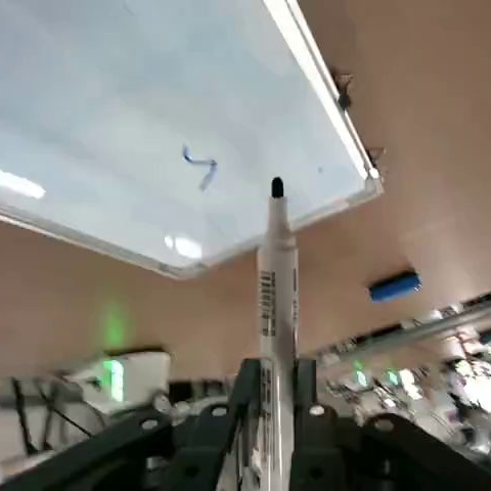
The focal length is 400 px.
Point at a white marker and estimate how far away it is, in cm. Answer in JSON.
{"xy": [277, 251], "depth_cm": 13.7}
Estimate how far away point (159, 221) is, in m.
0.41
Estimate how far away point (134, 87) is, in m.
0.25
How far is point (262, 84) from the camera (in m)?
0.28
